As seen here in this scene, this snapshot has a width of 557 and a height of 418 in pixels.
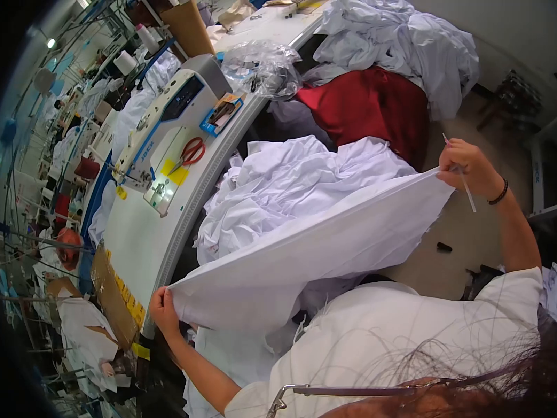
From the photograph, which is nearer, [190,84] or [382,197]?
[382,197]

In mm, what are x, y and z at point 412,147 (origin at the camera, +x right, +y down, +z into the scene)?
(589, -280, 792)

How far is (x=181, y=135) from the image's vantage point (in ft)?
2.532

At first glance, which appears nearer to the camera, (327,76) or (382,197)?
(382,197)

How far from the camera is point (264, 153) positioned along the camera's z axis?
2.229 ft

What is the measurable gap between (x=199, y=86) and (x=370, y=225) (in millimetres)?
668

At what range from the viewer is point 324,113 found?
2.740ft

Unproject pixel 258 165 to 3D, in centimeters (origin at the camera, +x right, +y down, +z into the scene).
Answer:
(-6.5, -13.4, 65.7)

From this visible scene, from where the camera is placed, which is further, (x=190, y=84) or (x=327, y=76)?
(x=327, y=76)

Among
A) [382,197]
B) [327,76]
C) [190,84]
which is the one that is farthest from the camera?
[327,76]

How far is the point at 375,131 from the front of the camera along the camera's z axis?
74.6 cm

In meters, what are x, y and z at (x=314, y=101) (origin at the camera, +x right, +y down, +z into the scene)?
(0.145, -0.477, 0.856)

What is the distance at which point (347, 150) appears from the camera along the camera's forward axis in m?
0.767

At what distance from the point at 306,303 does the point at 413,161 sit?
2.655 ft

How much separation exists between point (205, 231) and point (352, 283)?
0.508 m

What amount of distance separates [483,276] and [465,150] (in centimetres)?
120.1

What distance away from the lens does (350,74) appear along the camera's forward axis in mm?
778

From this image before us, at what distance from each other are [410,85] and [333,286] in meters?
0.824

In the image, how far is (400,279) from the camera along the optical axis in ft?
3.497

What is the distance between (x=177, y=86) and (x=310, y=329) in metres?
0.758

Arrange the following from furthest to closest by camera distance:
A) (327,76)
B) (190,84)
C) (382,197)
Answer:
(327,76) > (190,84) > (382,197)

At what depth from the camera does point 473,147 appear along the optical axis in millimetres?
193

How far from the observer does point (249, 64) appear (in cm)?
77.8
